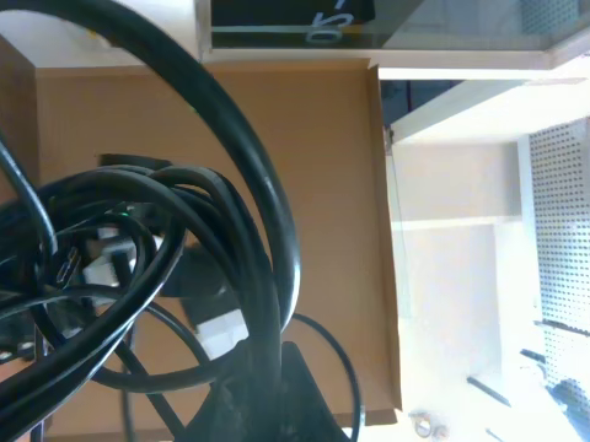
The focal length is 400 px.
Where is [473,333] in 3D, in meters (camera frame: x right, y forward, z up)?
(1.075, 2.458, -0.679)

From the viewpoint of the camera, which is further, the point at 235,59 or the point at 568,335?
the point at 568,335

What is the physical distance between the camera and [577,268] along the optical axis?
5.952 feet

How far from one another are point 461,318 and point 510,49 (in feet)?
5.70

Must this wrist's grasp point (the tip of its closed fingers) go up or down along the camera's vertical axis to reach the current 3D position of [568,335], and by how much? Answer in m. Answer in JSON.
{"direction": "down", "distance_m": 0.491}

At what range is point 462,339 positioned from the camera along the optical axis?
96.55 inches

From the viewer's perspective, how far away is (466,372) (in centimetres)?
245.9

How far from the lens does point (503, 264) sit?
7.687 ft

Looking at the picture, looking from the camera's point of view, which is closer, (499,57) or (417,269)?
(499,57)

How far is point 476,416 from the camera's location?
2.47 meters

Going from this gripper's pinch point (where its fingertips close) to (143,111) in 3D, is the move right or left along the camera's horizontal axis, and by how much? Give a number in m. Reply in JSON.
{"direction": "left", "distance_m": 0.348}

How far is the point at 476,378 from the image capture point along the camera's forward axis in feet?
8.07

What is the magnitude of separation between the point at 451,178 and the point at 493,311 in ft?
2.85

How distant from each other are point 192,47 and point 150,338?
0.65 m

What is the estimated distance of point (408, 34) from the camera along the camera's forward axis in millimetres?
1057

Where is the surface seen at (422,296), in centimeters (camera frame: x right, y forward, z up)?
(75.2, 241.7, -45.0)

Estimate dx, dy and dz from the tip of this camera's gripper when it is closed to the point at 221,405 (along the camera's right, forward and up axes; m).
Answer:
(-0.006, -0.031, 0.004)

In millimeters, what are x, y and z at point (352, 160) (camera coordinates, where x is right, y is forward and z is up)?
(137, 982, 148)

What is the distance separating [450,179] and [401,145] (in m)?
0.34

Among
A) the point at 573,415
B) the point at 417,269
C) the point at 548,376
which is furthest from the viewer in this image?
the point at 417,269

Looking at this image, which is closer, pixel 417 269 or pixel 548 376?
pixel 548 376

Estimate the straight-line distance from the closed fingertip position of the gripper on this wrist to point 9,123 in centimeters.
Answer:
86.6

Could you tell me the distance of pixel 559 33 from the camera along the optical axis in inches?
44.07

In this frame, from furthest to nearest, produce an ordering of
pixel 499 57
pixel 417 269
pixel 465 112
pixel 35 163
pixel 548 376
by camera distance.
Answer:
pixel 417 269
pixel 548 376
pixel 465 112
pixel 499 57
pixel 35 163

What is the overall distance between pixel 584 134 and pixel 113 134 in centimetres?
185.6

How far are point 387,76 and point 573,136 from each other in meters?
1.18

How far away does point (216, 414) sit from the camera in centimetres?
6.2
